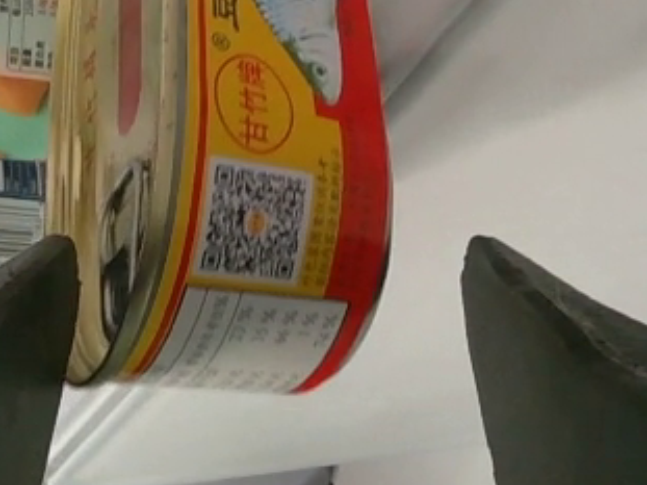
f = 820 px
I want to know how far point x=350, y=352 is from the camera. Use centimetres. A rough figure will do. 14 cm.
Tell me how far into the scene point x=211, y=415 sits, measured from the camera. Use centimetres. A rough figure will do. 31 cm.
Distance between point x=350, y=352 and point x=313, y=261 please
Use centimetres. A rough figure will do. 2 cm.
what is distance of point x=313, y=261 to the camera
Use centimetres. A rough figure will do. 13 cm.
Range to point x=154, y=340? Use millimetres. 126 mm.
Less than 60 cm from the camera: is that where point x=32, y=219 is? Yes.
